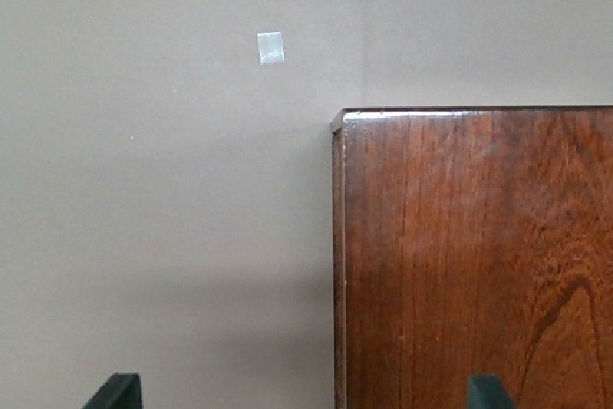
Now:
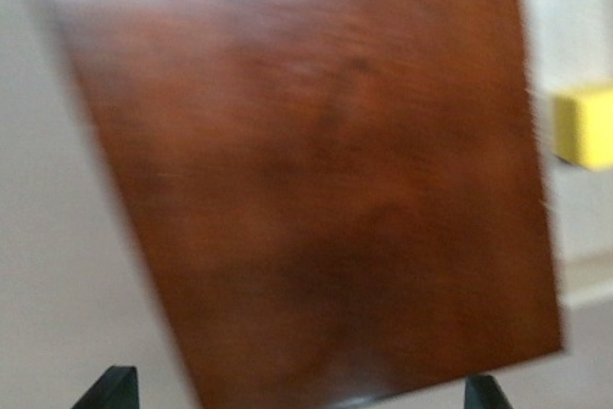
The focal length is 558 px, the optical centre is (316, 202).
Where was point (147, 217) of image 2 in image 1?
[369, 370]
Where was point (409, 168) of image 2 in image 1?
[602, 378]
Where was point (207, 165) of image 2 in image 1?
[435, 337]
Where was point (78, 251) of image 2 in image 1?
[202, 366]
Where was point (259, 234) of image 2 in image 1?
[460, 407]
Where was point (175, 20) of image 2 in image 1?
[448, 215]
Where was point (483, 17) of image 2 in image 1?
out of view
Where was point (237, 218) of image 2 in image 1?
[446, 389]
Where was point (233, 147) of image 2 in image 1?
[461, 326]
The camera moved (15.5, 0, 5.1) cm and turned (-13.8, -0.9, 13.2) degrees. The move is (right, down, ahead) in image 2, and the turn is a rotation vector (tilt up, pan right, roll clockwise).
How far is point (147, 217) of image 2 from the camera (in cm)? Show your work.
In image 1: (369, 370)
Lens distortion: small
With the camera's turn undone = (369, 370) rotated by (13.8, 0.9, -13.2) degrees = (396, 215)
Disparity in x = 396 - 147 = 249 px
Pixels from centre = 396 - 316 = 80 px
Depth = (focal length × move right - pixels from centre × move ahead) / disparity = (558 × 15.5 - 80 × 5.1) / 249 = (8649 - 408) / 249 = 8241 / 249 = 33.1 cm
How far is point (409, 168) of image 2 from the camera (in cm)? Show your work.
In image 1: (602, 378)
Lens distortion: small
With the camera's turn undone = (602, 378) rotated by (13.8, 0.9, -13.2) degrees = (621, 172)
Disparity in x = 621 - 409 = 212 px
Pixels from centre = 621 - 316 = 305 px
Depth = (focal length × move right - pixels from centre × move ahead) / disparity = (558 × 15.5 - 305 × 5.1) / 212 = (8649 - 1555.5) / 212 = 7093.5 / 212 = 33.5 cm
